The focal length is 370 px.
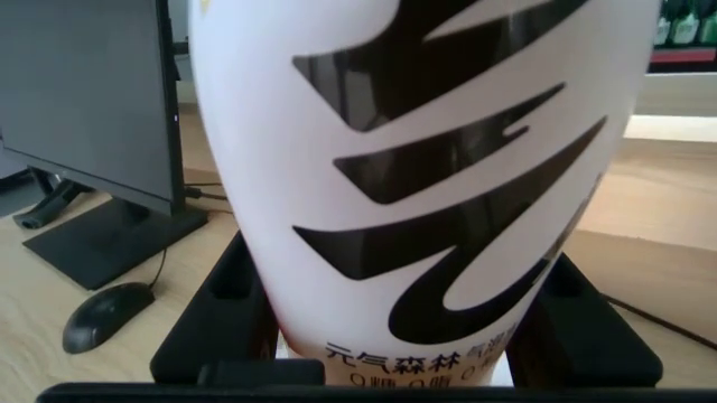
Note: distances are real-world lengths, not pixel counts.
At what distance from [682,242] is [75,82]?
63.5 centimetres

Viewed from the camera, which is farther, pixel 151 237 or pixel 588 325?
pixel 151 237

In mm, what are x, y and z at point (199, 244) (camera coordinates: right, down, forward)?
(-203, 54, 473)

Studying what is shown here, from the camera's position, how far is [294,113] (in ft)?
0.155

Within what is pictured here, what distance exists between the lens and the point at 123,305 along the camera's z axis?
1.202ft

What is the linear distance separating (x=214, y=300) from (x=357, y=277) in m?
0.039

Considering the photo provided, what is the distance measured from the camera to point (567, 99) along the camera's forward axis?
47 mm

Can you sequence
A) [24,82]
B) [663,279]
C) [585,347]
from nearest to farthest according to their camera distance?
1. [585,347]
2. [663,279]
3. [24,82]

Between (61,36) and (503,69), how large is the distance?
1.586ft

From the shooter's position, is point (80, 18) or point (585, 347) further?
point (80, 18)

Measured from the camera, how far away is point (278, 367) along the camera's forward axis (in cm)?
6.4

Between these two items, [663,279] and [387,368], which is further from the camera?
[663,279]

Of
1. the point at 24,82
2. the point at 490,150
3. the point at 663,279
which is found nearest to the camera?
the point at 490,150

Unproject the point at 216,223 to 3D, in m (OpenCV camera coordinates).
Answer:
(-0.195, 0.029, 0.510)

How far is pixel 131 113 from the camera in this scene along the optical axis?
337mm

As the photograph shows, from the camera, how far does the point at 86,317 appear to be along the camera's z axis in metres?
0.349

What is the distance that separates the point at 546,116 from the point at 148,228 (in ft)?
1.816

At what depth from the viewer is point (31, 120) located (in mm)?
482

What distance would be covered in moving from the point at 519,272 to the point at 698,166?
1.275 ft

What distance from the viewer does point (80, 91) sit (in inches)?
14.75

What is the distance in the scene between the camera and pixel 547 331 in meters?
0.075

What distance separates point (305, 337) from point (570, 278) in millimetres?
63

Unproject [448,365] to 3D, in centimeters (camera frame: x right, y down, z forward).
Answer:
(1.9, 3.3, 7.5)
